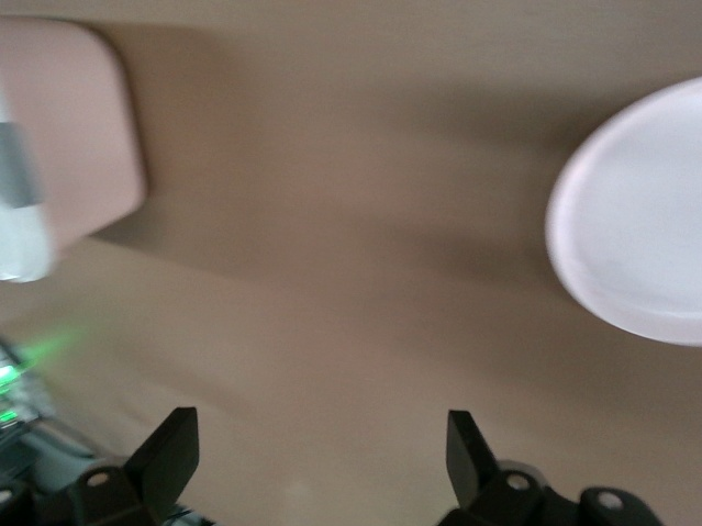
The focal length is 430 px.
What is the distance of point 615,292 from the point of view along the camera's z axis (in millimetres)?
329

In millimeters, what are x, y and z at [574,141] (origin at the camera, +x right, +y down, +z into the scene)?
(159, -87, 300)

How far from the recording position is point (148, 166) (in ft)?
1.56

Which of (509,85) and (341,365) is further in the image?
(341,365)

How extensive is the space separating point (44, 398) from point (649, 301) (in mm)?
1053

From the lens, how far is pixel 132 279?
1.891ft

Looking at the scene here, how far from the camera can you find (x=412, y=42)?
1.035 ft

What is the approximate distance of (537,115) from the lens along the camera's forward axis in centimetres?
30.3

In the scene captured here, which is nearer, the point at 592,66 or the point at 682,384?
the point at 592,66

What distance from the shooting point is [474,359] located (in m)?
0.41

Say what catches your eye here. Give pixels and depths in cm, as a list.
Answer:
- pink plate [642, 219]: 30.0 cm

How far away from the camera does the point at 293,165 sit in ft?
1.31

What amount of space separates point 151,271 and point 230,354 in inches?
5.85

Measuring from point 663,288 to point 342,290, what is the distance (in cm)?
27.4

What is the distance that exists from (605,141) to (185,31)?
363 millimetres

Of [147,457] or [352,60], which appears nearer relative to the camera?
[147,457]

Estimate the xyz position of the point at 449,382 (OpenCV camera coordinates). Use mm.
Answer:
(101, 122, 433)

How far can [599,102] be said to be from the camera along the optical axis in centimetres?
28.5
